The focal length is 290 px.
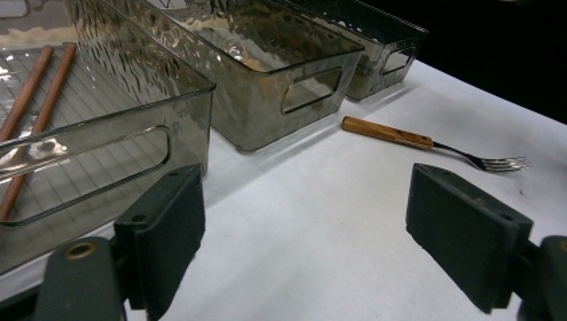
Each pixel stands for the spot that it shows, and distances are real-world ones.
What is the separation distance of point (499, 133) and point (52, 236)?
0.486m

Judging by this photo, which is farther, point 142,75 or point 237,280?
point 142,75

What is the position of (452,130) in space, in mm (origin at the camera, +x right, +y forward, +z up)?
(216, 369, 39)

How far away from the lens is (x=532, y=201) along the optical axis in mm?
290

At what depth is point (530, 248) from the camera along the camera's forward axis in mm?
66

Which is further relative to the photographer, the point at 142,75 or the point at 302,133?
the point at 302,133

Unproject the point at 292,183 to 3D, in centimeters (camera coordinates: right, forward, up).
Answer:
(0.7, 23.8, -1.9)

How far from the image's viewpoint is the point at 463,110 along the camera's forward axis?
424 millimetres

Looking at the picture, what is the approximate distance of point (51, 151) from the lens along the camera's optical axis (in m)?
0.124

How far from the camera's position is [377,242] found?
211mm

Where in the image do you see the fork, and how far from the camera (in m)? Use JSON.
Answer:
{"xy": [401, 137], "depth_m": 0.309}

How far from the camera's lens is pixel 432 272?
20.1cm

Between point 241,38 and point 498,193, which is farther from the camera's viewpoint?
point 241,38

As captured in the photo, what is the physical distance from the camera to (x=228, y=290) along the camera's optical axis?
16.3 centimetres

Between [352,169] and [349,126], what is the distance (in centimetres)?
6.1

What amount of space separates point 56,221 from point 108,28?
18.6cm

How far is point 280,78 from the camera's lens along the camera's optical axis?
0.707 feet

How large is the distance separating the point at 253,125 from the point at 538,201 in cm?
29.6
